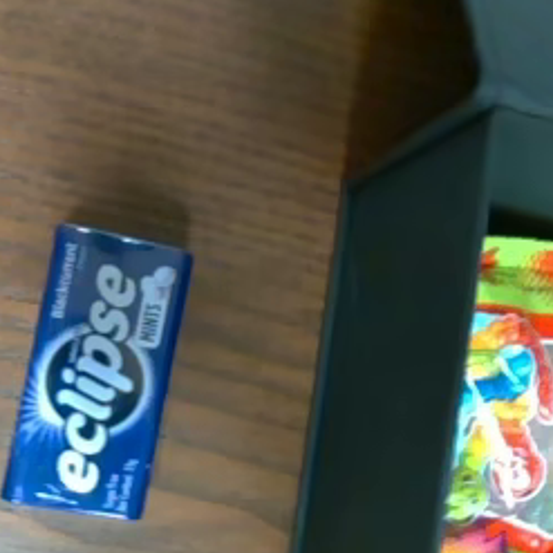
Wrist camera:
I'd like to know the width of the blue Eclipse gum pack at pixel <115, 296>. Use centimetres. 3.7 centimeters
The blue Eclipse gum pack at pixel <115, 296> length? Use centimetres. 7.5 centimeters
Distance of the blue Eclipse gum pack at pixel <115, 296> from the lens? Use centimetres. 19.8 centimeters
